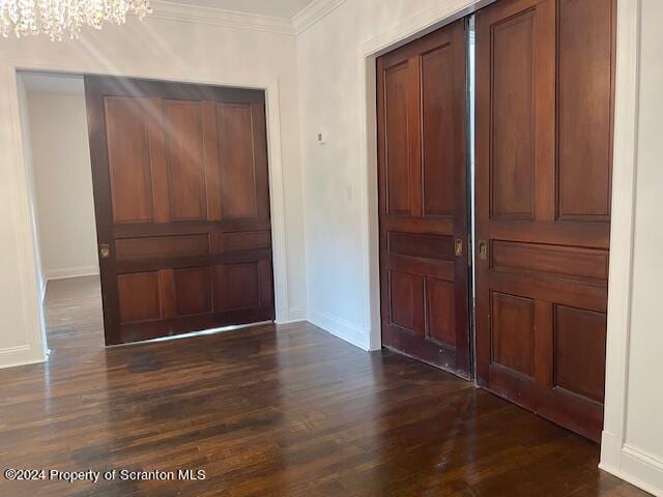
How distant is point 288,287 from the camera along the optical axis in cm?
469

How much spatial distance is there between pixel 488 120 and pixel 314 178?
1.94 metres

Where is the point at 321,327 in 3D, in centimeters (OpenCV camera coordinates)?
(-9, 71, 445)

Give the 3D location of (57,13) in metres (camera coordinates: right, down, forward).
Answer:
(-1.25, -1.07, 2.27)

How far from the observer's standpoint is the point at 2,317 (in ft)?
11.9

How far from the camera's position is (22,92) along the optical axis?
5992 millimetres

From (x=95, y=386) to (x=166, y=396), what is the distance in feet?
1.78

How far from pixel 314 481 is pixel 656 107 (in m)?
1.98

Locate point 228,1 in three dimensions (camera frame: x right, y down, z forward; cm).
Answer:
(-82, -197, 397)

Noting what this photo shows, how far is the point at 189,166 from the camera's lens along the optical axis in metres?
4.27

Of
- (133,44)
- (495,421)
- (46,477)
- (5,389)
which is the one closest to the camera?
(46,477)

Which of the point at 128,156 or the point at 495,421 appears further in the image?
the point at 128,156

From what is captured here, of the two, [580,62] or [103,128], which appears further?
[103,128]

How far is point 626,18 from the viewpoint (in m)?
1.89

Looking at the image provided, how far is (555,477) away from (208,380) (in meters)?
2.10

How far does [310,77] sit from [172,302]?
90.5 inches

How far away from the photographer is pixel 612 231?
2014mm

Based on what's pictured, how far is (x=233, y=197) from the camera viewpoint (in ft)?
14.7

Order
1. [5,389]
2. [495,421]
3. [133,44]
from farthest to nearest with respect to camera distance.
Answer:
1. [133,44]
2. [5,389]
3. [495,421]

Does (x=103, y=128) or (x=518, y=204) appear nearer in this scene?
(x=518, y=204)

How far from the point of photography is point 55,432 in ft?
8.44

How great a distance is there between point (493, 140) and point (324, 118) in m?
1.77

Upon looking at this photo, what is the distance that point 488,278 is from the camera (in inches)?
112
